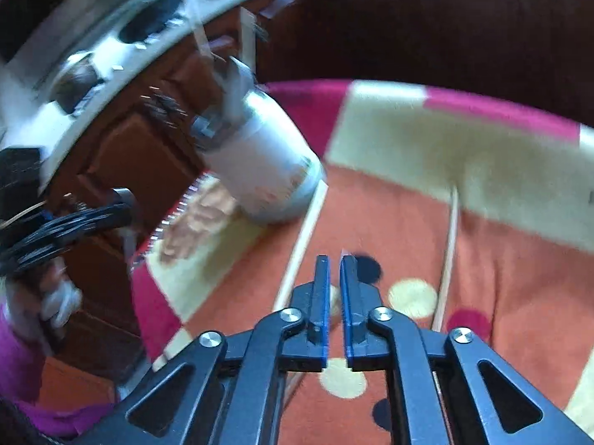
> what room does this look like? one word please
kitchen
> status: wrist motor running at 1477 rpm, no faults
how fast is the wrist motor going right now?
1477 rpm
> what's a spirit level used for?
it's used to check whether a surface is perfectly horizontal or vertical.
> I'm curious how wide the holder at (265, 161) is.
About 9.3 centimetres.
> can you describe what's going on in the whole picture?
a dark two-jawed gripper reaches over a table covered in a colourful cloth with blocks of orange, cream and pink plus some dots. a couple of thin pale sticks lie on the cloth near a light-coloured container with utensils in it. at the left there's someone in a purple sleeve with a black device, and wooden cabinets and a counter sit behind.
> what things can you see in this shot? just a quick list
container of utensils, thin sticks, patterned cloth, gripper, person's arm, cabinets
